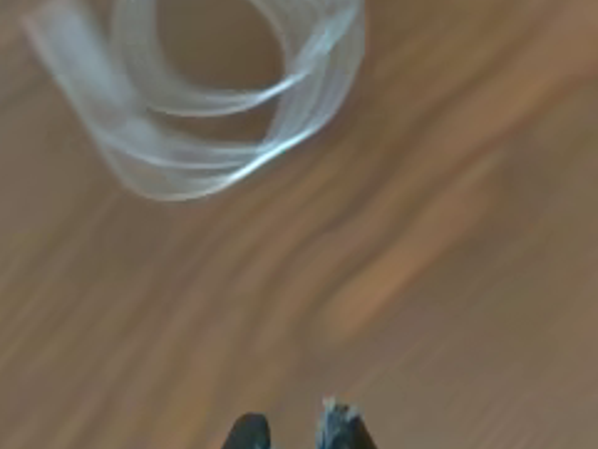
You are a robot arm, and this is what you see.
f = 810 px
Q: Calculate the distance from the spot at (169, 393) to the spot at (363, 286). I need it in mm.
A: Close to 94 millimetres.
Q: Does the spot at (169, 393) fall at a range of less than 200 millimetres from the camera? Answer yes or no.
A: no
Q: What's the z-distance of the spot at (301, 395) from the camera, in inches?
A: Its depth is about 13.3 inches.
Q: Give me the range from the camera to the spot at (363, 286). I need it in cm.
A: It's 34.9 centimetres away.
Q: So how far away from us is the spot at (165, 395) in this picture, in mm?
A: 345 millimetres or so.
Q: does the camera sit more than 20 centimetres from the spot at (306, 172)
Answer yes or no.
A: yes
